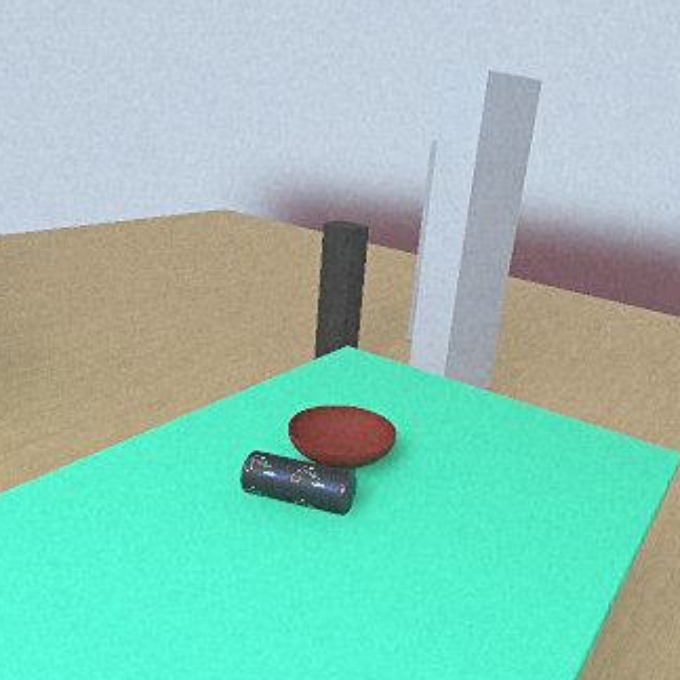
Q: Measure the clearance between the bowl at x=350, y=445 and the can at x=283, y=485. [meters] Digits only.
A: 0.028
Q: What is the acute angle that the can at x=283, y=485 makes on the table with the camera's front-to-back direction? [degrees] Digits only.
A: 73
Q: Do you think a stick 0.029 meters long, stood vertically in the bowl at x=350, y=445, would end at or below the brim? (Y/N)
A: Y.
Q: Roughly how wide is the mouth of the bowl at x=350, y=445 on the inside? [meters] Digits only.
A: 0.146
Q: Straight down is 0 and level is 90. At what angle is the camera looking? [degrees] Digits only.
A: 70
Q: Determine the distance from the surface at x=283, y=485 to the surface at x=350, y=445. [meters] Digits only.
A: 0.190
